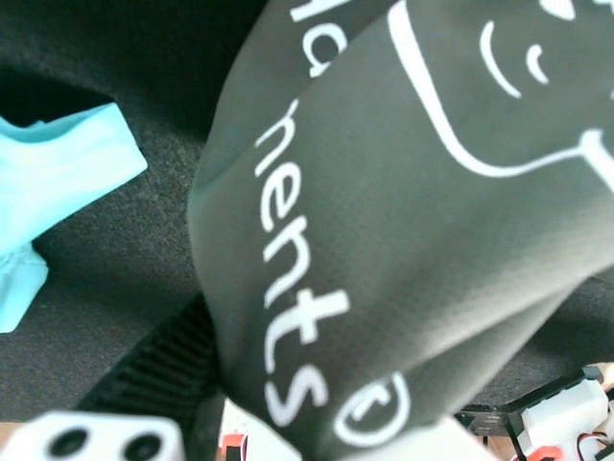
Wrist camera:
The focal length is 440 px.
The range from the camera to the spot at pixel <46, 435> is 68 mm.
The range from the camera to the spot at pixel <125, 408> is 77 mm.
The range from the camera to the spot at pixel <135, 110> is 163 mm.
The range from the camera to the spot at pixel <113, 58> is 152 mm.
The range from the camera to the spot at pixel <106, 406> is 76 mm.
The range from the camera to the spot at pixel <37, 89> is 156 mm.
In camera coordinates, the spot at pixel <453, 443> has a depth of 70 mm.
